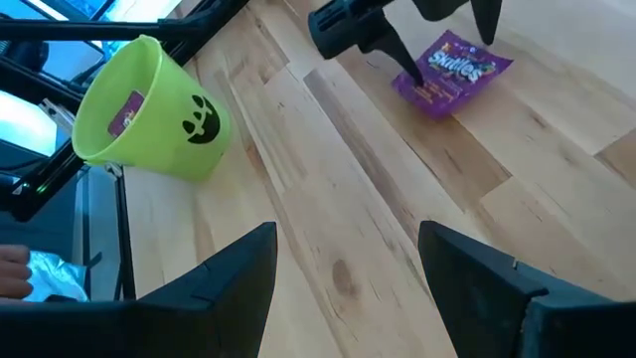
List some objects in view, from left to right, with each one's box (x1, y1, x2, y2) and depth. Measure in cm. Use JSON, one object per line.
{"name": "green bucket", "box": [73, 36, 231, 181], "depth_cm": 33.9}
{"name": "purple candy packet", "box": [108, 90, 145, 138], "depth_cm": 36.7}

